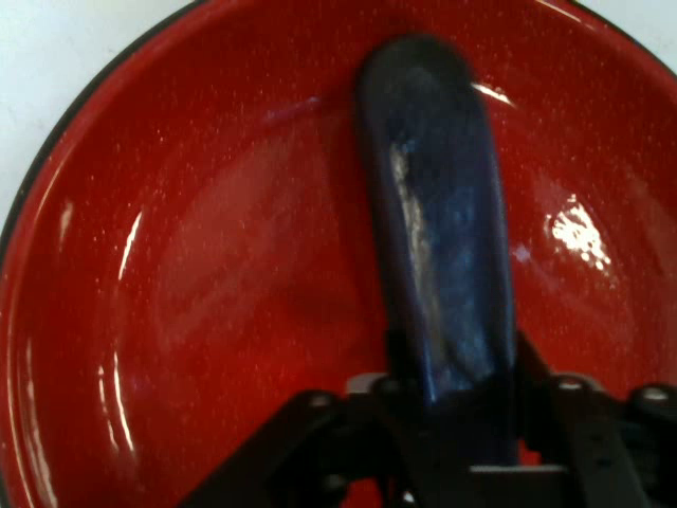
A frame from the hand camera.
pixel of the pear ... No pear in this image
pixel of the red plate ... (x=190, y=275)
